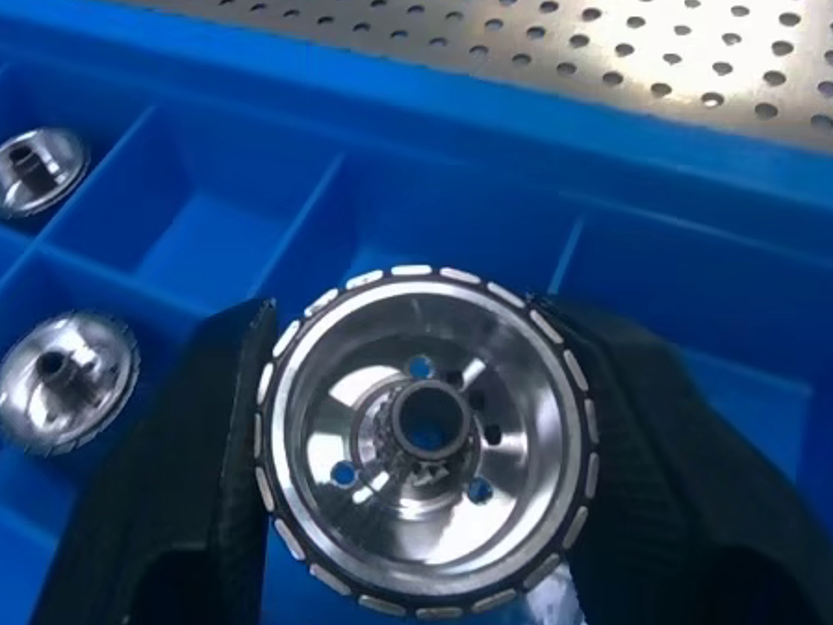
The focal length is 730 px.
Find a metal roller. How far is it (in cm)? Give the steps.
Pixel: (425, 447)
Edges: (427, 267), (427, 618)
Apparent size = 618 − 267 = 351 px
True size ≈ 3.8 cm
Distance from the camera = focal length × true size ÷ apparent size = 730 × 3.8 ÷ 351 = 7.9 cm
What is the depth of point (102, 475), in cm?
6.9
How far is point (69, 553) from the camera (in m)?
0.063
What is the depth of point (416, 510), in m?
0.080
